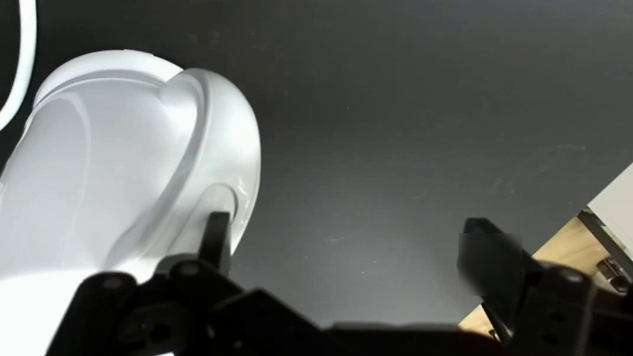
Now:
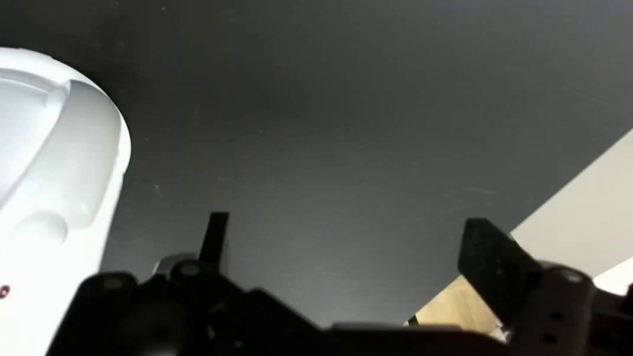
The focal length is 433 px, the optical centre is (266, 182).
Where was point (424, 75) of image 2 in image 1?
[514, 32]
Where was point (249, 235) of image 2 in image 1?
[333, 214]
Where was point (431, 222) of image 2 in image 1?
[517, 185]
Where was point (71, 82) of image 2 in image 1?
[175, 75]
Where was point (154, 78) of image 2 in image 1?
[246, 65]
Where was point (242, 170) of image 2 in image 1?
[329, 149]
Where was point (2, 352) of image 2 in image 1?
hidden
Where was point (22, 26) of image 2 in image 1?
[126, 27]
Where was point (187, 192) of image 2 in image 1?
[275, 175]
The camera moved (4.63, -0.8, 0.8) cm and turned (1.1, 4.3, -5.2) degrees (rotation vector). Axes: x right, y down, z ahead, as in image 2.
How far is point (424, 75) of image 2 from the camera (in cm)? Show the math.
Same point in image 1: (514, 32)
Lens distortion: small
Corrected for the turn = (514, 32) rotated by (-1.1, -4.3, 5.2) degrees = (483, 68)
Parallax in x = 483 - 424 = 59 px
Pixels from centre = 483 - 266 = 217 px
Depth = (focal length · move right - pixels from centre · move ahead) / parallax = (433 · 4.63 - 217 · 0.8) / 59 = (2004.79 - 173.6) / 59 = 1831.19 / 59 = 31.0 cm
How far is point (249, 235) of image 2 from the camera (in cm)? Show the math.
Same point in image 1: (333, 214)
Lens distortion: small
Corrected for the turn = (333, 214) rotated by (-1.1, -4.3, 5.2) degrees = (297, 226)
Parallax in x = 297 - 249 = 48 px
Pixels from centre = 297 - 266 = 31 px
Depth = (focal length · move right - pixels from centre · move ahead) / parallax = (433 · 4.63 - 31 · 0.8) / 48 = (2004.79 - 24.8) / 48 = 1979.99 / 48 = 41.2 cm
